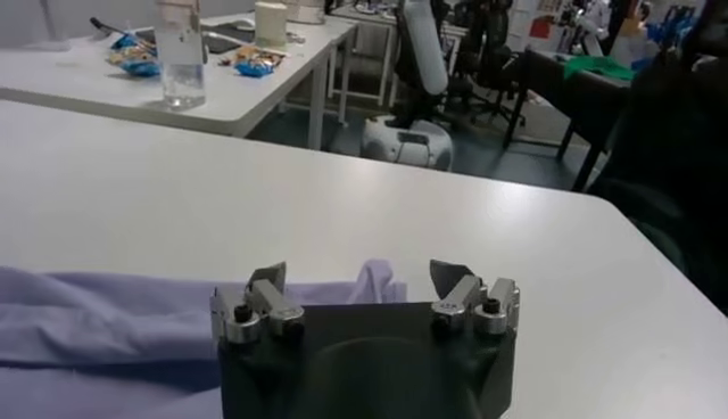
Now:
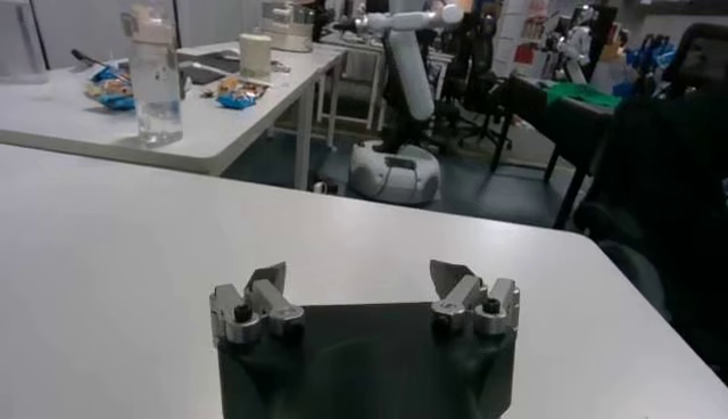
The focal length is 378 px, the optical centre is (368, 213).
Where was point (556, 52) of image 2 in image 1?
[574, 27]
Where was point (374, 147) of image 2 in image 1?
[387, 122]
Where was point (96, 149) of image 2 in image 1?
[123, 112]
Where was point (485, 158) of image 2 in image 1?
[497, 135]
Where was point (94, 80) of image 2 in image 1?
[115, 47]
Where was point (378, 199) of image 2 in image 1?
hidden
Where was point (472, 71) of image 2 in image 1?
[486, 45]
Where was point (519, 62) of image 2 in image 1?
[534, 36]
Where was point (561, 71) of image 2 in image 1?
[578, 46]
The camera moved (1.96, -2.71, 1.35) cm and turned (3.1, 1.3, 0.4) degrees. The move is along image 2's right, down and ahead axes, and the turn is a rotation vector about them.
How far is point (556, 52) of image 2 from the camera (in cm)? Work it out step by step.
Same point in image 1: (574, 27)
Lens distortion: small
With the camera's turn undone = (574, 27) rotated by (-3.1, -1.3, -0.4) degrees = (557, 52)
Disparity in x = 557 - 556 = 1 px, too small to triangulate
Estimated depth: about 504.9 cm
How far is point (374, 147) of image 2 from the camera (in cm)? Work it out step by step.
Same point in image 1: (387, 122)
Lens distortion: small
With the camera's turn undone = (387, 122) rotated by (-3.1, -1.3, -0.4) degrees = (378, 143)
Disparity in x = 378 - 374 = 4 px, too small to triangulate
Estimated depth: about 239.8 cm
